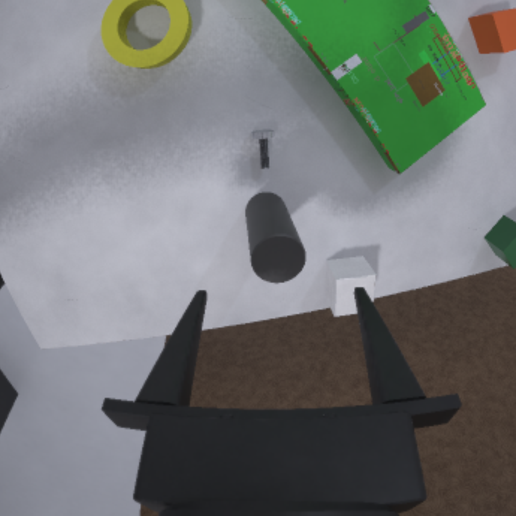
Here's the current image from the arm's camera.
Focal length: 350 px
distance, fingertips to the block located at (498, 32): 22.4 cm
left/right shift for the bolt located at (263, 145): Left by 1.0 cm
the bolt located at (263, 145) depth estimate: 21.2 cm
